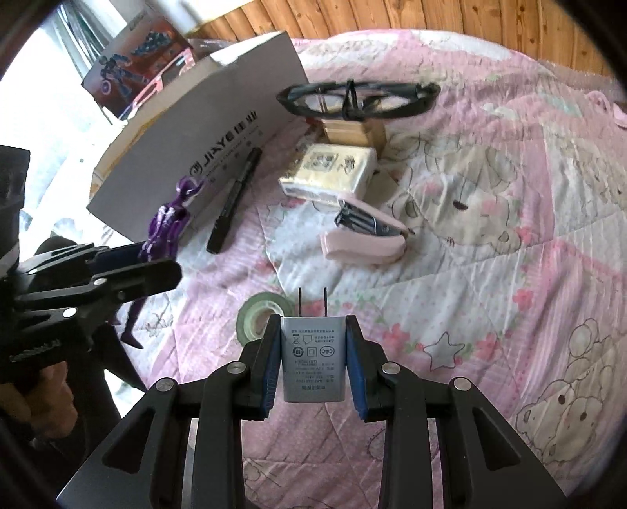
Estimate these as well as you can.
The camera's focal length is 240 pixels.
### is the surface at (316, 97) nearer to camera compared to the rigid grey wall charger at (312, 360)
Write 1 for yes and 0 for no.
0

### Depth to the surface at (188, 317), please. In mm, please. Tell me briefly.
Roughly 209 mm.

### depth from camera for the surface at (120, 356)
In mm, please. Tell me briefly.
Close to 217 mm.

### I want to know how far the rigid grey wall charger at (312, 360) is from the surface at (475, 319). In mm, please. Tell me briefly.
They're about 113 mm apart.

